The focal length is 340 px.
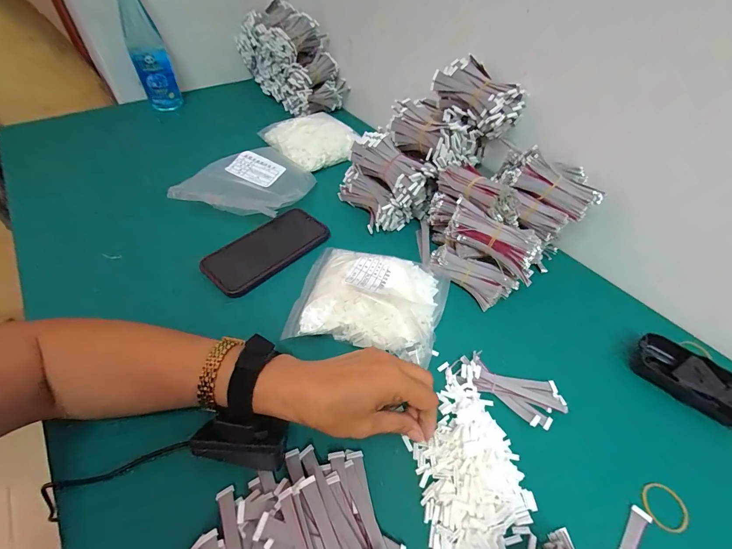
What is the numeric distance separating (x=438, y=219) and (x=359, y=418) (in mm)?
274

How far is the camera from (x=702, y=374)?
33.8 cm

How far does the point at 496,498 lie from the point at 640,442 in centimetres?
25.0

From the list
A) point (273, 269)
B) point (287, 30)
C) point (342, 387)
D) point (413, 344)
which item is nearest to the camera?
point (342, 387)

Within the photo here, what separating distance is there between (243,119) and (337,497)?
2.798ft

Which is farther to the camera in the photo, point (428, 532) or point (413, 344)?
point (413, 344)

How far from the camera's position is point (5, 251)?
2.631 feet

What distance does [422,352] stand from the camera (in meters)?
0.362

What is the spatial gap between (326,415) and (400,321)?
0.139 meters

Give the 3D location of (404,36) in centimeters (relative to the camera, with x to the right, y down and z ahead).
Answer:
(7.1, -44.3, 63.0)

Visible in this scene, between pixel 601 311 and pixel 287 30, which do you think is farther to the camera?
pixel 287 30

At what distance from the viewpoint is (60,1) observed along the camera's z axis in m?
0.794

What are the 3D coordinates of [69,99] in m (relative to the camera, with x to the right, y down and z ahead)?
(-0.637, -0.376, 0.727)

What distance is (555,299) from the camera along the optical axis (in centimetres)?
45.1

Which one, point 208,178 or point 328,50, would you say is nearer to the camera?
point 208,178

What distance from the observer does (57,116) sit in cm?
70.9

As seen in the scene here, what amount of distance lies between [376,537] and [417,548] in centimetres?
3.3

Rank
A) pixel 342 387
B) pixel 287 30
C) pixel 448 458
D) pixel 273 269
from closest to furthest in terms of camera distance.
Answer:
pixel 342 387 < pixel 448 458 < pixel 273 269 < pixel 287 30

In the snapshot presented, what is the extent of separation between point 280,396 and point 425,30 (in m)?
0.680

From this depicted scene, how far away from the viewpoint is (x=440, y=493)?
0.273 metres

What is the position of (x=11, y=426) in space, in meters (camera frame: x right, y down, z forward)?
(-0.277, 0.119, 0.264)

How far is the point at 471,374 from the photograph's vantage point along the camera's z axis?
13.33 inches

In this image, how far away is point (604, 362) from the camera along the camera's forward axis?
42.2 cm
